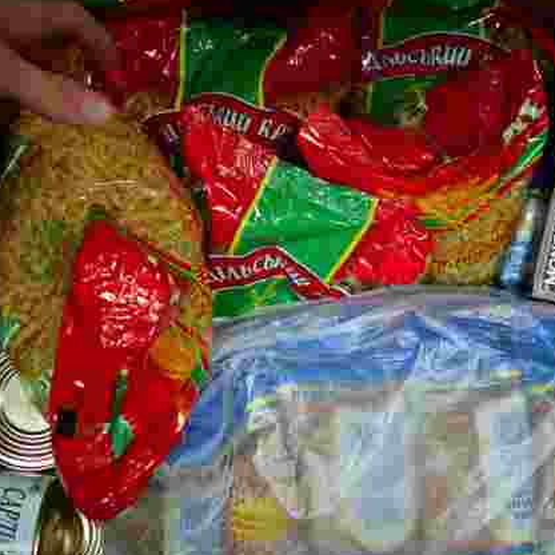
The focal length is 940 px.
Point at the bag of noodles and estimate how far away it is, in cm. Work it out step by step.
Location: (100, 300)
Endpoints: (79, 128), (128, 504)
Span in pixels = sqrt((128 - 79)^2 + (504 - 128)^2) = 379 px
Real span: about 20.9 cm
Depth = focal length * real span / span in pixels = 940 * 20.9 / 379 = 51.8 cm
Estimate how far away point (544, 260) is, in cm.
56.1
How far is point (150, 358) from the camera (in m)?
0.508
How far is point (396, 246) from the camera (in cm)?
56.2
